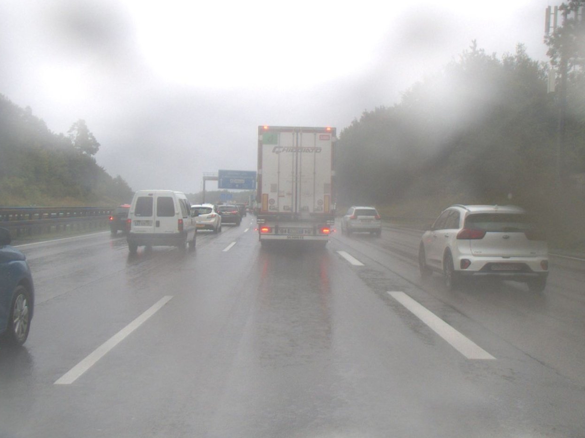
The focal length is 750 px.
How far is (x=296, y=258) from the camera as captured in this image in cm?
2493

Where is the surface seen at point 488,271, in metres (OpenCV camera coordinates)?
(3.27, 0.84, 12.51)

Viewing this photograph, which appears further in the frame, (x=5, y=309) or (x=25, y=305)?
(x=25, y=305)

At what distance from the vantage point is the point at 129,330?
911 cm

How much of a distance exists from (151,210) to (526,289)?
1341cm

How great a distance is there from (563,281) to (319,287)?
42.5 feet

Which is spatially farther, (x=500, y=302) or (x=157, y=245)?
(x=157, y=245)

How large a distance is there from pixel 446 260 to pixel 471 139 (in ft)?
189

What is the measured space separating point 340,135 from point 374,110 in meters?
1.38

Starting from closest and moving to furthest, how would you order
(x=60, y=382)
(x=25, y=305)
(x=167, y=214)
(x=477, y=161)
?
(x=60, y=382)
(x=25, y=305)
(x=167, y=214)
(x=477, y=161)

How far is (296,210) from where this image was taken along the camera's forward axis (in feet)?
81.8

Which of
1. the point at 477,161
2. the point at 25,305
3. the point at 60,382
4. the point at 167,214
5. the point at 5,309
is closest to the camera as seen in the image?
the point at 60,382

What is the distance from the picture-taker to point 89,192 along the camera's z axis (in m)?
22.6

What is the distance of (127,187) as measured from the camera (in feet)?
75.2

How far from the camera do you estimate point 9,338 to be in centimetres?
761

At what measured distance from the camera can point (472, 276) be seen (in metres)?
12.6

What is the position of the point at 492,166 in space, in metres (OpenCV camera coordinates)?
(17.08, -4.28, 63.88)

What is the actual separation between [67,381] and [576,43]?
37.7 metres

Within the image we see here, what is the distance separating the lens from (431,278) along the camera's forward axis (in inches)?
496

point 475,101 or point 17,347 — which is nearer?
point 17,347

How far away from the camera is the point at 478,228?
12.6 m

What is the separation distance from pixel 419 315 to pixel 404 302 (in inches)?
51.3

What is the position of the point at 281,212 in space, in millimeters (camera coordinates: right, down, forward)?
(-364, -196, 24902)
